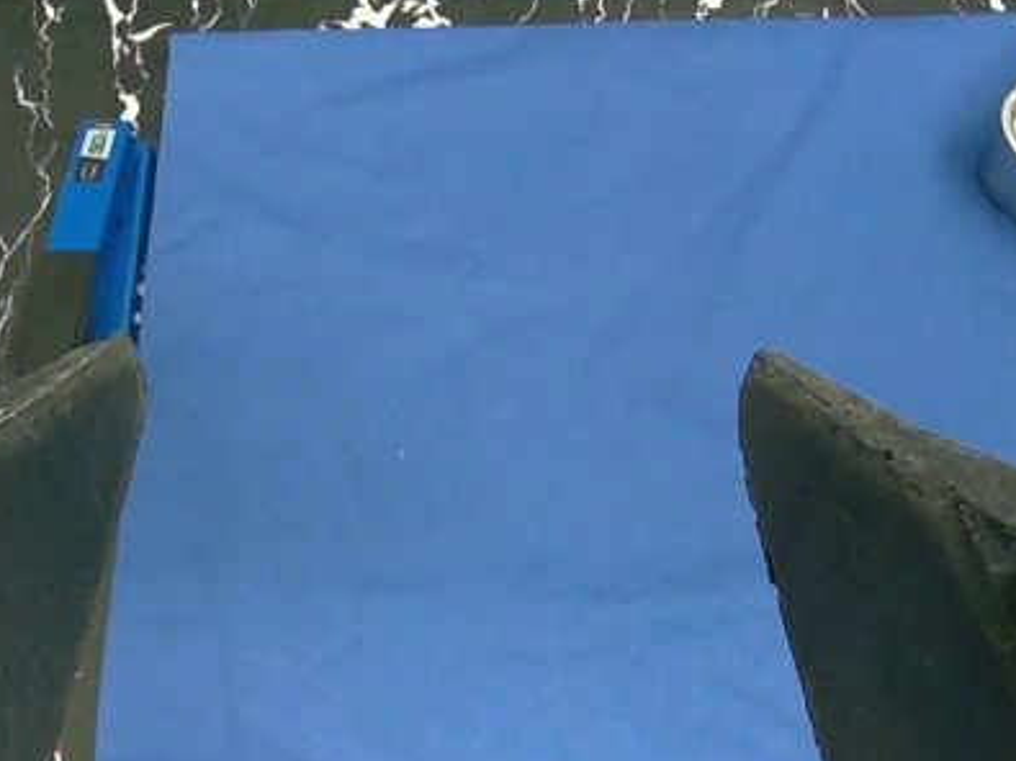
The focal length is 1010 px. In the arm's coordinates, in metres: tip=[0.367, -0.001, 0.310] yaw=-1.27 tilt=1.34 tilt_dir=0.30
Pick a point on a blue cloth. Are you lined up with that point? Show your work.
Blue cloth: at (446, 592)
Going straight down, the gripper lands at: (418, 611)
Error right in the picture ≈ 0.011 m
Error up in the picture ≈ 0.007 m
Picture right, in the arm's axes = (cos(yaw), sin(yaw)) = (cos(-1.27), sin(-1.27)) = (0.296, -0.955)
Picture up, in the arm's axes = (-sin(yaw), cos(yaw)) = (0.955, 0.296)
Move = error right × picture right + error up × picture up = 0.011 × (0.296, -0.955) + 0.007 × (0.955, 0.296) = (0.010, -0.008) m
Goal = tip + move = (0.367, -0.001) + (0.010, -0.008) = (0.377, -0.009) m
Length of the move = √(0.010² + (-0.008)²) = 0.013 m
Lined up (within 0.02 m)? 0.013 < 0.02, so yes
